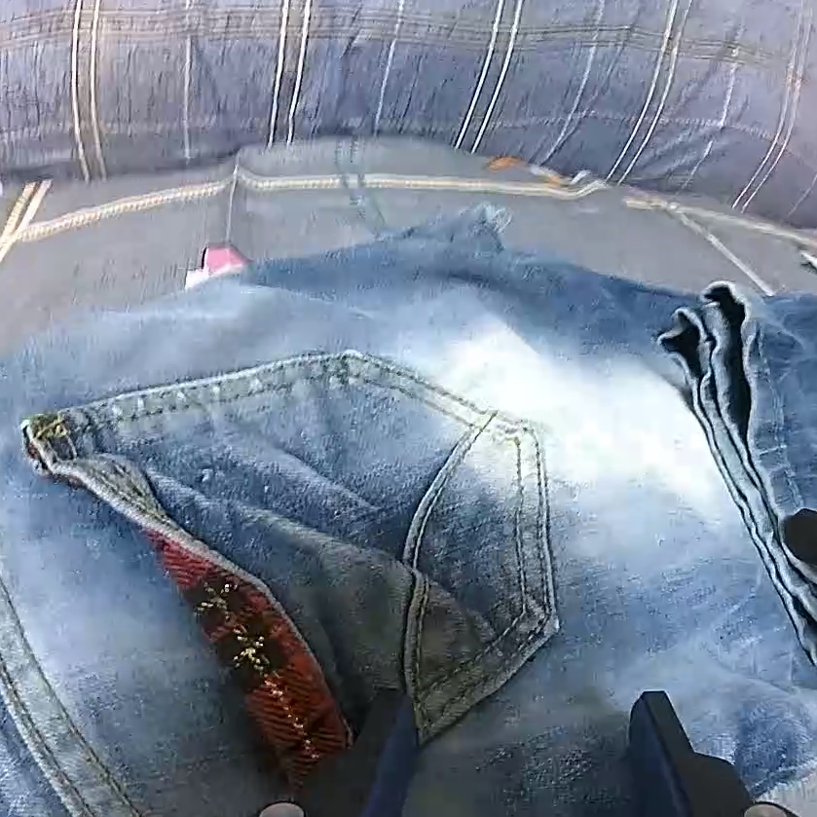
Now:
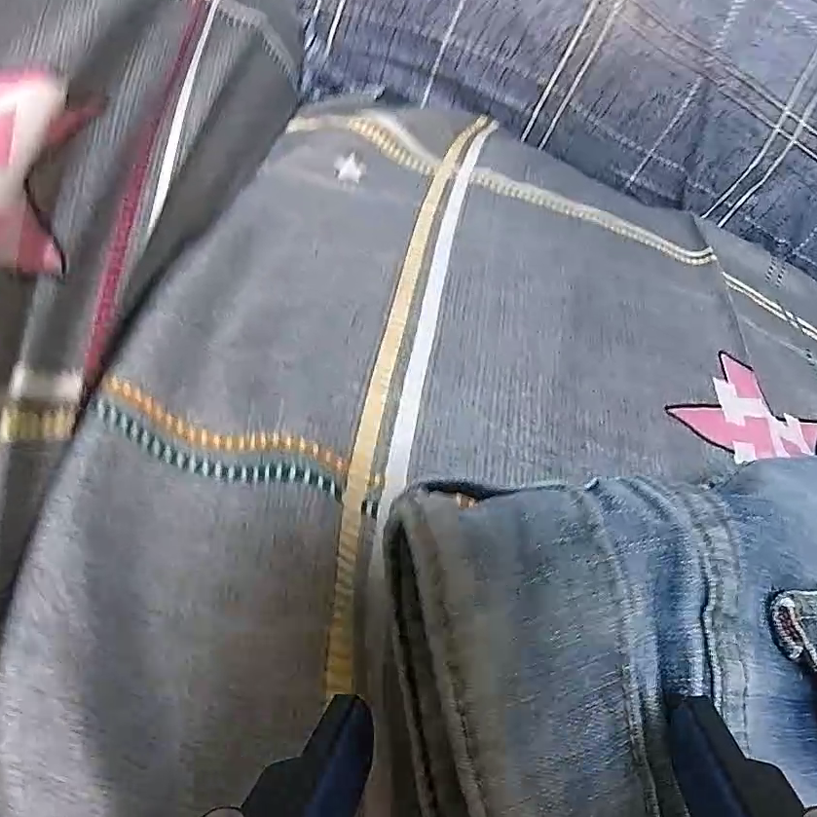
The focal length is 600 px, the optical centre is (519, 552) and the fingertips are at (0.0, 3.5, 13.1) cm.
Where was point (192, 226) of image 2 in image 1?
out of view
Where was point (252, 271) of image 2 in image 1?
out of view
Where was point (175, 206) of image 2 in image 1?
out of view
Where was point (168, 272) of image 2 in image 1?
out of view
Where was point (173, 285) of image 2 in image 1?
out of view
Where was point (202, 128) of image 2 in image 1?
out of view
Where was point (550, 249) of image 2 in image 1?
[65, 256]
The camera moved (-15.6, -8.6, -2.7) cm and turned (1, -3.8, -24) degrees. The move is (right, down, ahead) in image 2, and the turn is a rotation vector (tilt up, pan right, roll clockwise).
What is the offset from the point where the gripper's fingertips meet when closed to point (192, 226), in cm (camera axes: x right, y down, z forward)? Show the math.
Same point in image 1: out of view, so can't triangulate
Depth by eye ≈ 16.9 cm
Right of the camera ≈ -11.8 cm
Down from the camera ≈ -11.8 cm
From the fingertips = (right, down, depth) - fingertips = (-11.8, -11.8, 16.9) - (0.0, 3.5, 13.1) = (-11.8, -15.3, 3.8) cm
Between the fingers? no
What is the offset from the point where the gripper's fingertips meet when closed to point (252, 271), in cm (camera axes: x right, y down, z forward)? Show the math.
Same point in image 1: out of view, so can't triangulate
Depth by eye ≈ 18.2 cm
Right of the camera ≈ -9.5 cm
Down from the camera ≈ -10.0 cm
From the fingertips = (right, down, depth) - fingertips = (-9.5, -10.0, 18.2) - (0.0, 3.5, 13.1) = (-9.5, -13.5, 5.1) cm
Between the fingers? no
